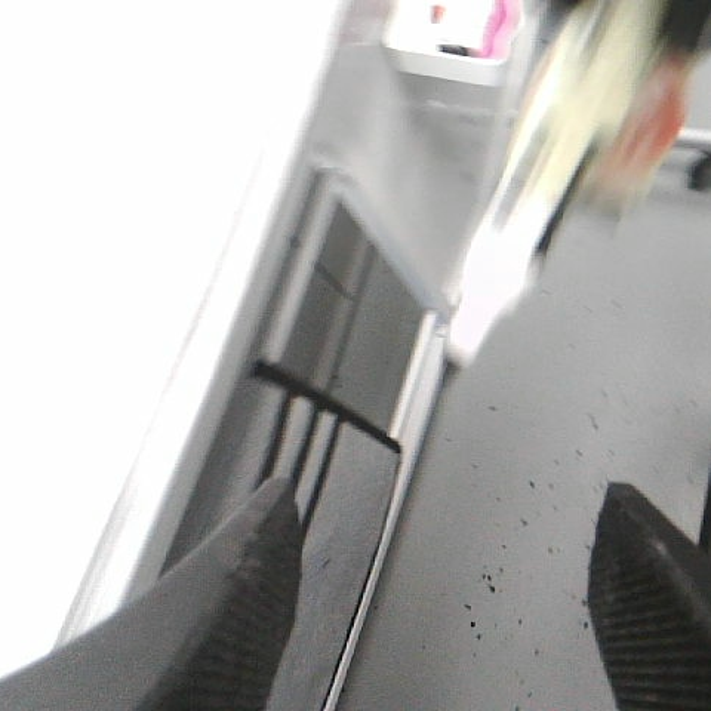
<question>Relative to the whiteboard at (92, 222), is the marker at (566, 165) closer to or farther from the camera?</question>
<answer>closer</answer>
<question>Moving the whiteboard at (92, 222) horizontally to reach the marker at (566, 165): right or left?</question>
<answer>right</answer>
